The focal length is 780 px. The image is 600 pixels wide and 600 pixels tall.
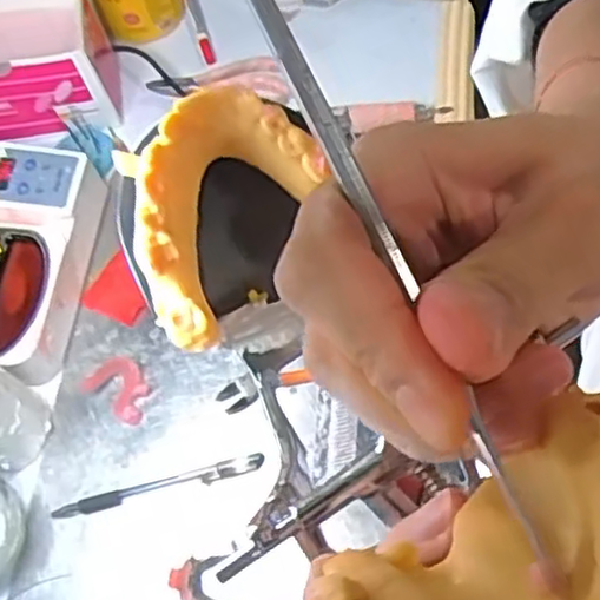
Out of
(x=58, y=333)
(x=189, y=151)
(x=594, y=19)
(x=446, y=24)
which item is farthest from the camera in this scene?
(x=446, y=24)

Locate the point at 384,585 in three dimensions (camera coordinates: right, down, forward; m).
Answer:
(0.015, 0.050, 0.138)

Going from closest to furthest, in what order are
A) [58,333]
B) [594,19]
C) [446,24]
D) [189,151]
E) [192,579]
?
1. [189,151]
2. [594,19]
3. [192,579]
4. [58,333]
5. [446,24]

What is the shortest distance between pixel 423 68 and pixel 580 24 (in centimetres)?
55.2

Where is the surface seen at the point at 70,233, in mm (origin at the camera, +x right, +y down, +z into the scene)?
(-183, -54, 649)

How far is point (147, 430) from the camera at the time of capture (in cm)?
62.5

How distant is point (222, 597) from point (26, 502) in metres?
0.17

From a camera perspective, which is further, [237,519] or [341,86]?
[341,86]

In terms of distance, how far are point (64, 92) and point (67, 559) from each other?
1.254 feet

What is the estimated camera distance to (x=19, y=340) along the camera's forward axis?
610mm

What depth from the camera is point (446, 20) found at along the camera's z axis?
2.529 feet

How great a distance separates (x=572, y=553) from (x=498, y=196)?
0.258 ft

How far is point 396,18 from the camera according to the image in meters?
0.78

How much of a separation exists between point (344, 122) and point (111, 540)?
0.40 m

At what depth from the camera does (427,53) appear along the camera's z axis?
0.81m

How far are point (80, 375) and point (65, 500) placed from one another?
0.318 ft

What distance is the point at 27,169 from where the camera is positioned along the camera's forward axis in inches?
25.95

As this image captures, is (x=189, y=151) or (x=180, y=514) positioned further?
(x=180, y=514)

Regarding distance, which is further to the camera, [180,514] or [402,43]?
[402,43]

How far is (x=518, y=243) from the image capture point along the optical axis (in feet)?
0.51

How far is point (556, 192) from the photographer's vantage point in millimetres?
160

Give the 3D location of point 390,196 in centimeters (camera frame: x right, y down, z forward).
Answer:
(2.0, -2.2, 16.3)

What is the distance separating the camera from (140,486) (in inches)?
24.03
